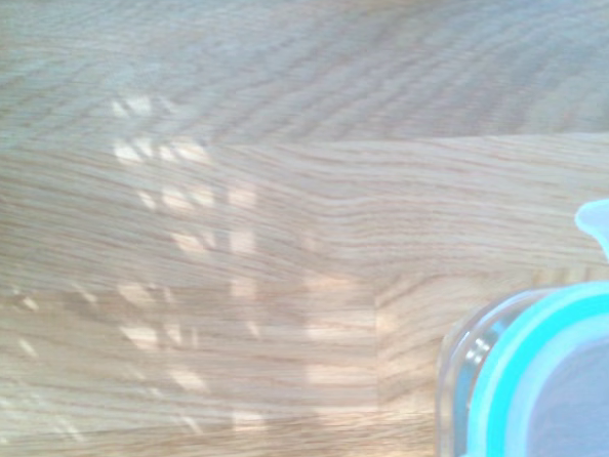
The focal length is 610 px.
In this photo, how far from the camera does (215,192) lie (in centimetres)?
22.3

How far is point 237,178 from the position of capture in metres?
0.223

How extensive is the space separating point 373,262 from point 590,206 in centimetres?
8.4

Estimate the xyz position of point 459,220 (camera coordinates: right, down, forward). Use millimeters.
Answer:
(58, -3, 229)

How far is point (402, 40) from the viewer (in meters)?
0.226

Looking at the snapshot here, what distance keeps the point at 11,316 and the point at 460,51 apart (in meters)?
0.187

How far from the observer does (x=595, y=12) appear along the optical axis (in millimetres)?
230

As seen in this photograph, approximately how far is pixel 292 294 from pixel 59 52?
0.119 m

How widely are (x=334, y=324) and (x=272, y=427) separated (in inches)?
1.75

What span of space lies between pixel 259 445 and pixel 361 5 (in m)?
0.165

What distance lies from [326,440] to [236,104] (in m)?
0.128

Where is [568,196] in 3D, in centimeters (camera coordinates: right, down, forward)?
(9.9, -1.2, 23.1)

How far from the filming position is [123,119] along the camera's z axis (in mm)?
221

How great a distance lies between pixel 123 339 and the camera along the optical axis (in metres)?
0.222

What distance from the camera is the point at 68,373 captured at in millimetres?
221

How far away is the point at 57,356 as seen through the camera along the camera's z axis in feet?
0.725

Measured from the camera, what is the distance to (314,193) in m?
0.225

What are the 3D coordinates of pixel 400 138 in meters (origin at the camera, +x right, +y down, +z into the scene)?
(0.035, -0.033, 0.226)
